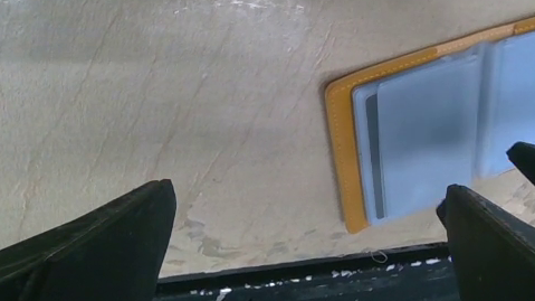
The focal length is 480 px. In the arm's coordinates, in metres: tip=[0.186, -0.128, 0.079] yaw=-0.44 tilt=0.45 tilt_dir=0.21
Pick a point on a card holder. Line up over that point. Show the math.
Card holder: pixel (429, 113)
Where the gripper would land: (253, 82)
Gap right in the picture ≈ 0.086 m
Gap up in the picture ≈ -0.030 m
Picture right, in the arm's axes = (cos(yaw), sin(yaw)) = (cos(-0.44), sin(-0.44)) = (0.905, -0.426)
Picture up, in the arm's axes = (-sin(yaw), cos(yaw)) = (0.426, 0.905)
Move = gap right × picture right + gap up × picture up = 0.086 × (0.905, -0.426) + (-0.030) × (0.426, 0.905) = (0.065, -0.064) m
Goal = tip + move = (0.186, -0.128) + (0.065, -0.064) = (0.251, -0.192) m
Distance to move = √(0.065² + (-0.064)²) = 0.091 m
Lined up before the move (within 0.02 m)? 0.091 ≥ 0.02, so no
